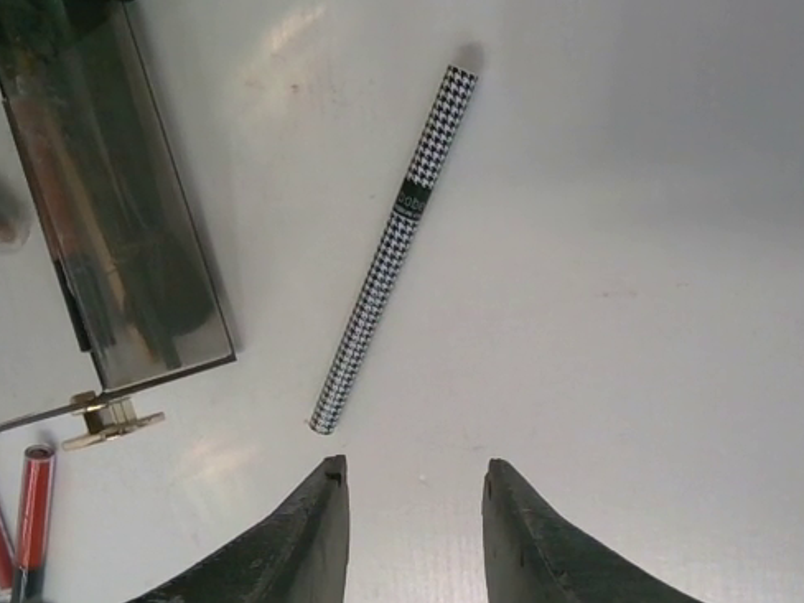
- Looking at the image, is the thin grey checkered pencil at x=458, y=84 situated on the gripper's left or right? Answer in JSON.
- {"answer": "right"}
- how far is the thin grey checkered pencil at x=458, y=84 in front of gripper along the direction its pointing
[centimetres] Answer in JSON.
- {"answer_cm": 11.8}
